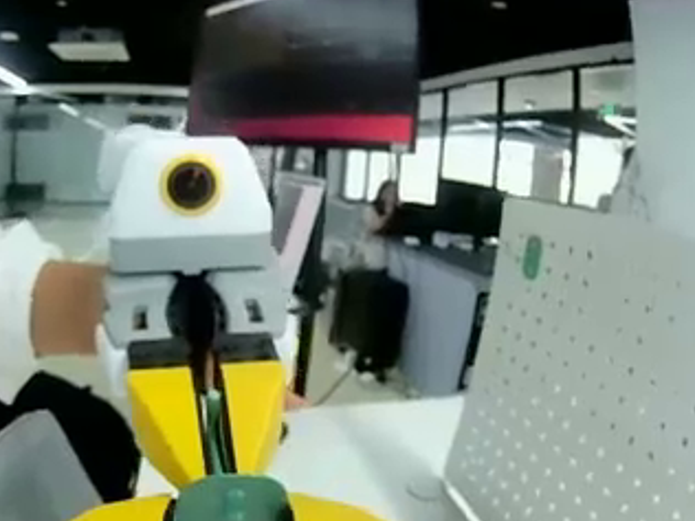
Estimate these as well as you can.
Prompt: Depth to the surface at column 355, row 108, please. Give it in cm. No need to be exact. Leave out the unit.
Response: 78

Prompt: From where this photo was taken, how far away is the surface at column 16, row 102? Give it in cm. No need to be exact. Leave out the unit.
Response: 422

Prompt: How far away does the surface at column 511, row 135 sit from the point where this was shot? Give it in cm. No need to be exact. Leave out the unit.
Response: 441

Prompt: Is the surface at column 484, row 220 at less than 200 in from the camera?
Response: yes

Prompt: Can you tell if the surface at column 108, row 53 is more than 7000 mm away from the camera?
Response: no

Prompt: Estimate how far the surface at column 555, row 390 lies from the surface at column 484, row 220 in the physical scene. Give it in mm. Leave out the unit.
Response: 2725

